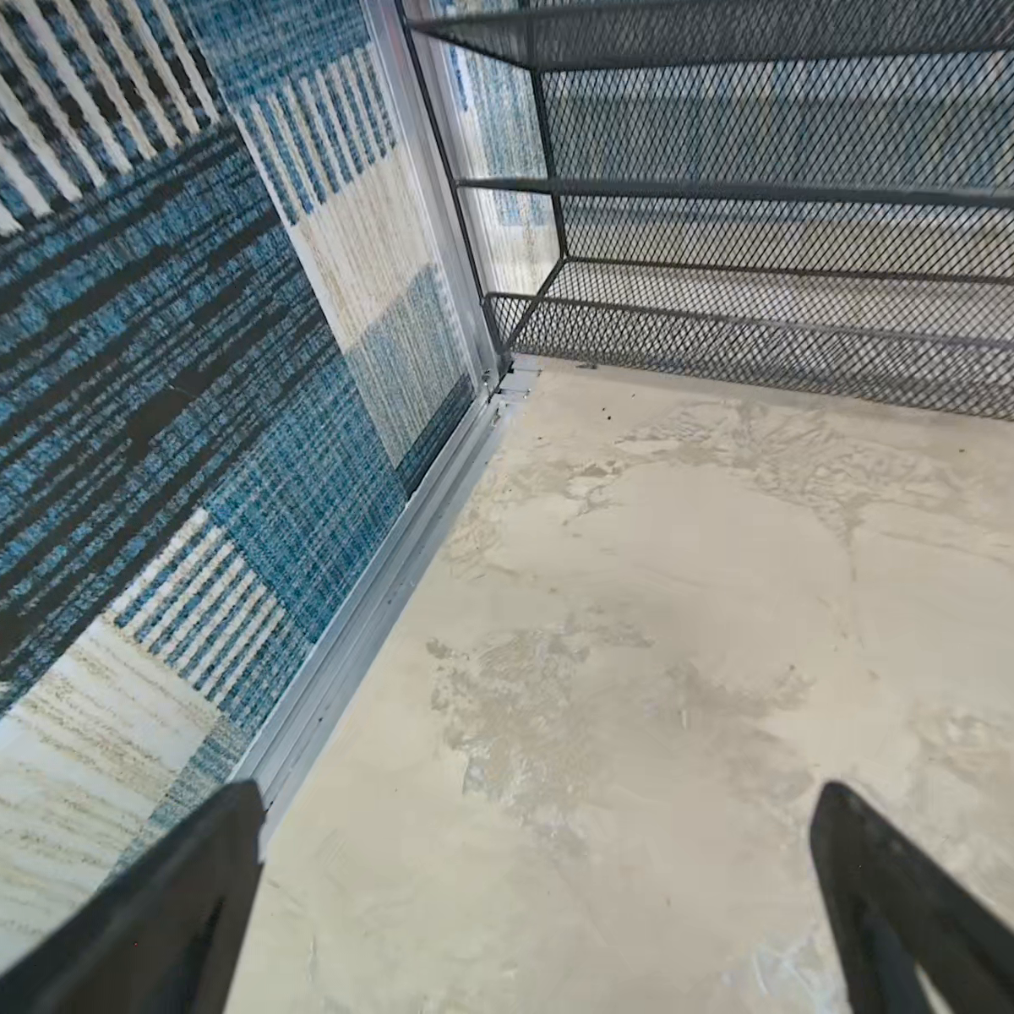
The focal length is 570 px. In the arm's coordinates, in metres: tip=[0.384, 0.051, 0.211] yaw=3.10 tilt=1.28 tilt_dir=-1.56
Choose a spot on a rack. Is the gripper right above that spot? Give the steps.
Rack: pixel (763, 124)
Where the gripper would land: (609, 997)
Error right in the image ~ 0.148 m
Error up in the image ~ 0.366 m
Image right, in the arm's axes = (cos(yaw), sin(yaw)) = (cos(3.10), sin(3.10)) = (-0.999, 0.042)
Image up, in the arm's axes = (-sin(yaw), cos(yaw)) = (-0.042, -0.999)
Move = error right * image right + error up * image up = 0.148 * (-0.999, 0.042) + 0.366 * (-0.042, -0.999) = (-0.163, -0.359) m
Target = tip + move = (0.384, 0.051) + (-0.163, -0.359) = (0.221, -0.308) m
Length of the move = sqrt((-0.163)**2 + (-0.359)**2) = 0.394 m
Lined up (within 0.02 m)? 0.394 >= 0.02, so no
